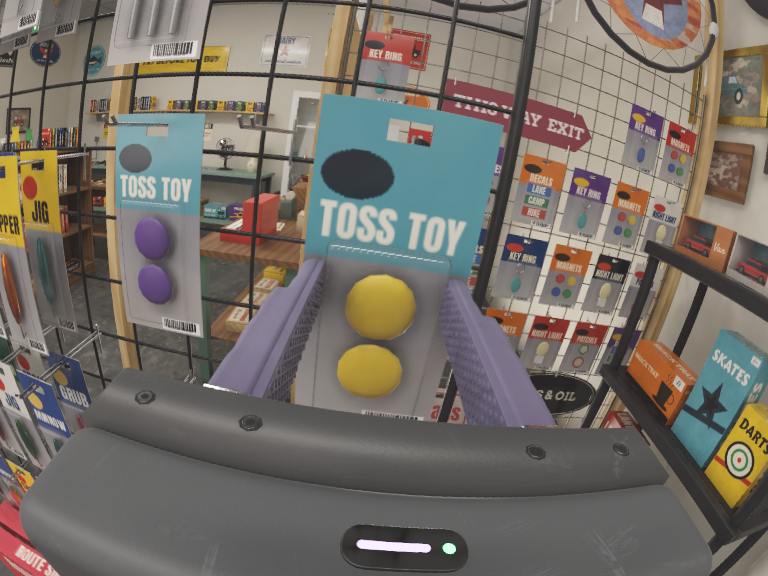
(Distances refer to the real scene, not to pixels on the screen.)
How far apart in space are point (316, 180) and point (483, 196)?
0.279ft

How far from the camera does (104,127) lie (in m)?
4.252

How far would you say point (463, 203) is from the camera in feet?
0.623

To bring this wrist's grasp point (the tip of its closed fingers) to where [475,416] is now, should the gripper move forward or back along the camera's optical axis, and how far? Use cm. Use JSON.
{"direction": "back", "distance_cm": 8.7}

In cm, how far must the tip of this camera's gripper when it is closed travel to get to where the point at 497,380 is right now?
10.2

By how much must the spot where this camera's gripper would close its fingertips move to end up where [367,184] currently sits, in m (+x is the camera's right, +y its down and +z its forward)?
(-0.008, -0.053, -0.022)

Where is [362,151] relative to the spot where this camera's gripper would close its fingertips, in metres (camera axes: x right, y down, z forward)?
(-0.010, -0.068, -0.028)

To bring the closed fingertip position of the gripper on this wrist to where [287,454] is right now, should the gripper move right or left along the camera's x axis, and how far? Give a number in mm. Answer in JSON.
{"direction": "left", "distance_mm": 17}

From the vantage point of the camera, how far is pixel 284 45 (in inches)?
156.94

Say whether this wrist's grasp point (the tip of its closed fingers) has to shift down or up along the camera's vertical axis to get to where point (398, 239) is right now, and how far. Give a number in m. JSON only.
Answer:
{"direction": "up", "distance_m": 0.026}

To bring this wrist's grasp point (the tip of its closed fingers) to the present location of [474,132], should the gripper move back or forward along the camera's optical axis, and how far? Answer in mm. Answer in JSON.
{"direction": "back", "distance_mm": 33}

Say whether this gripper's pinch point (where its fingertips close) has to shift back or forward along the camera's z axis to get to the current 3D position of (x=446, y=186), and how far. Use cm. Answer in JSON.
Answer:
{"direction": "back", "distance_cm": 2.2}

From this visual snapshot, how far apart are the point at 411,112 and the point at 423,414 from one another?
0.606ft

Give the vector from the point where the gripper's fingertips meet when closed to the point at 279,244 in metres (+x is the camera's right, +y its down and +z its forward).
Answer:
(-0.541, -0.227, 1.726)

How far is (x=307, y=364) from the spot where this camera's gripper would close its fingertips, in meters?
0.069

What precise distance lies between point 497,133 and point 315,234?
107 millimetres

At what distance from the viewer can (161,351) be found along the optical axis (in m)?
2.155

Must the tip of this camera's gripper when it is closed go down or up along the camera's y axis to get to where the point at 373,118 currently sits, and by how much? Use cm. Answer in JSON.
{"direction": "up", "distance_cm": 8.3}

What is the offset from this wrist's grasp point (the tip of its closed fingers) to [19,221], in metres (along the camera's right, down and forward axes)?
(-0.306, -0.057, 0.008)

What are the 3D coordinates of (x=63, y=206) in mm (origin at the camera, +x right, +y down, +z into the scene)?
(-2740, -697, 2432)
